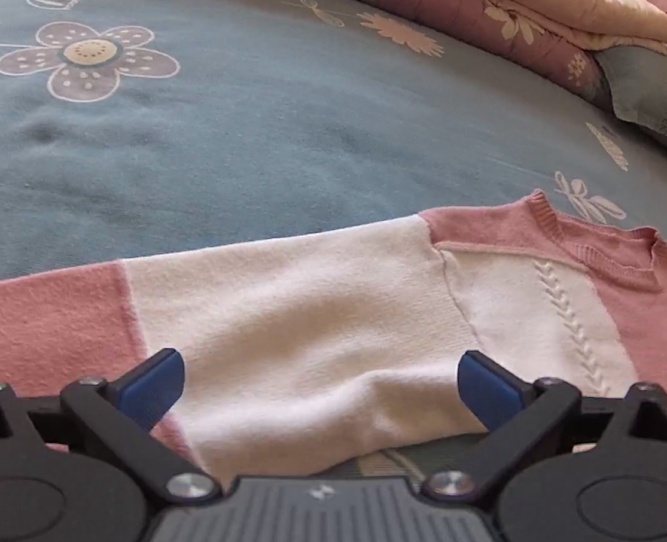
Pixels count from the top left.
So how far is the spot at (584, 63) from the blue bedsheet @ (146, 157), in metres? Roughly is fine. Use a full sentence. The vector from the spot at (584, 63) to the blue bedsheet @ (146, 157) has a length of 0.93 metres.
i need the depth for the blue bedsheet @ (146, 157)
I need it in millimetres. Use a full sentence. Along the camera's viewing axis, the blue bedsheet @ (146, 157) is 262 millimetres out.
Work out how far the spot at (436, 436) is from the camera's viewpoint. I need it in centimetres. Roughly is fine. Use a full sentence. From the lens, the spot at (436, 436) is about 20 centimetres away.
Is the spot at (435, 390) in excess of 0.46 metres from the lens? no
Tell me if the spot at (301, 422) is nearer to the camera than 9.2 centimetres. no
